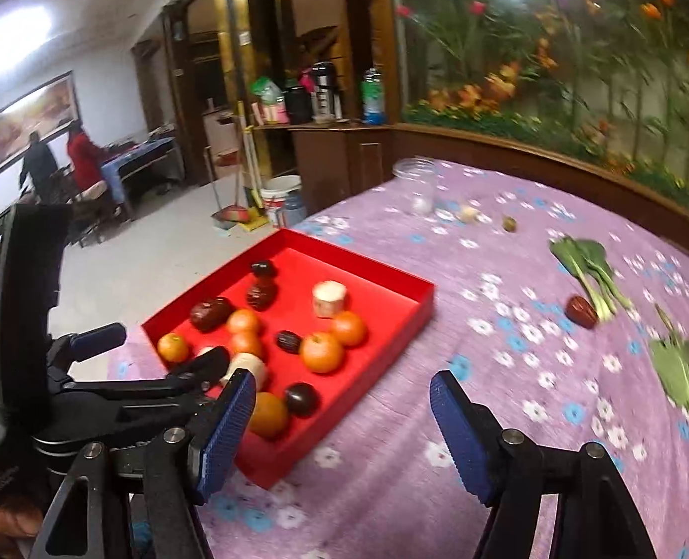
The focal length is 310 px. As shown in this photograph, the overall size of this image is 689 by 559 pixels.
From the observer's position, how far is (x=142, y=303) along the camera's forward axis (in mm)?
1660

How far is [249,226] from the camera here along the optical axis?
224.2 cm

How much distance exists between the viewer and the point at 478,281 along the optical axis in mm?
361

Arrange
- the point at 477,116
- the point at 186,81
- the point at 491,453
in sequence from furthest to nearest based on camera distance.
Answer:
the point at 186,81
the point at 477,116
the point at 491,453

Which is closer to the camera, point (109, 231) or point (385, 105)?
point (385, 105)

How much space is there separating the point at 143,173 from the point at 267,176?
2237mm

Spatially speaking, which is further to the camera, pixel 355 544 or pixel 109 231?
pixel 109 231

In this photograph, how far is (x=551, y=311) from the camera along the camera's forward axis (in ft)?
1.002

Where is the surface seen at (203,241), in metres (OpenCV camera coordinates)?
(-1.092, -0.301, 2.195)

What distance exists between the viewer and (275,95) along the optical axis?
169.6cm

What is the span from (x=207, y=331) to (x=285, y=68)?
7.369 ft

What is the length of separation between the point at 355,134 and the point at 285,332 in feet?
4.729

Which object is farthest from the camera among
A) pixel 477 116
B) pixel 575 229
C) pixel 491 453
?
pixel 477 116

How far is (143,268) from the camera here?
2013mm

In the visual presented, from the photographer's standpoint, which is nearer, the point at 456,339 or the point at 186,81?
the point at 456,339

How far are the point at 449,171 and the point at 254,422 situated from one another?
690 millimetres

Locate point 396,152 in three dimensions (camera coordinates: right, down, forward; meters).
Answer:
(0.277, -0.676, 1.508)

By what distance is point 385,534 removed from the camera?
0.153 m

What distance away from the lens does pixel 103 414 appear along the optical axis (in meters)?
0.081

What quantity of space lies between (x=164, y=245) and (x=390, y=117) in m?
2.029

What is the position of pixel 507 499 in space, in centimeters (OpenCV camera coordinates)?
(3.6, 4.8, 4.7)

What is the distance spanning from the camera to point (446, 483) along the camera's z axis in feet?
0.587

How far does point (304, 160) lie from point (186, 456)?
1877mm
